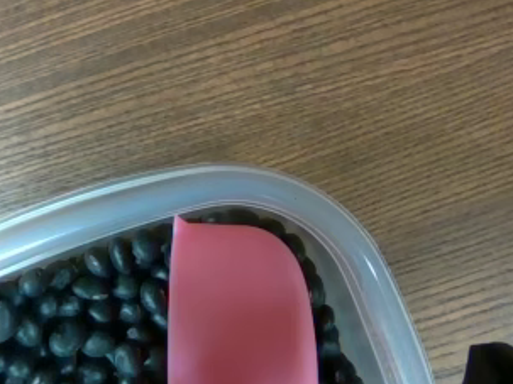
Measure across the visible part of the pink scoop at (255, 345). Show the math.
Physical size ~ 3.5 cm
Edges: (170, 345), (314, 345)
Size in pixels = 314 - 170 = 144 px
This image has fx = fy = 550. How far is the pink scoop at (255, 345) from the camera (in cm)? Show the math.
Distance from the camera = focal length * physical size / size in pixels = 550 * 3.5 / 144 = 13.4 cm
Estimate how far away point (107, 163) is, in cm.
21.0
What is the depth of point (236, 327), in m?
0.131
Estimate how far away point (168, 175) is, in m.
0.137
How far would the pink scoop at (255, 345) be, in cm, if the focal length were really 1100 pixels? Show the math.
Distance from the camera = focal length * physical size / size in pixels = 1100 * 3.5 / 144 = 26.7 cm
